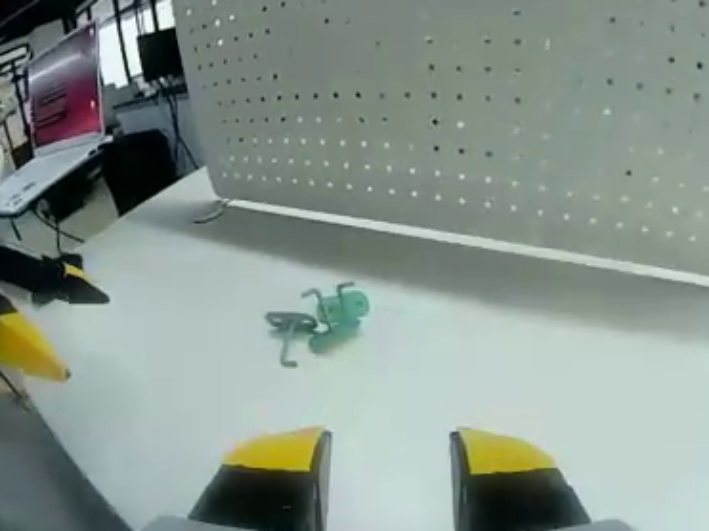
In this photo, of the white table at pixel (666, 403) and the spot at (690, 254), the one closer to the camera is the white table at pixel (666, 403).
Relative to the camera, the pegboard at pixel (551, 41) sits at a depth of 25.4 cm.
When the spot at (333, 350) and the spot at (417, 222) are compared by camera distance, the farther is the spot at (417, 222).
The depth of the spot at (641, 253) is 31.0 cm.
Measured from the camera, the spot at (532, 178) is 33.2 cm away.
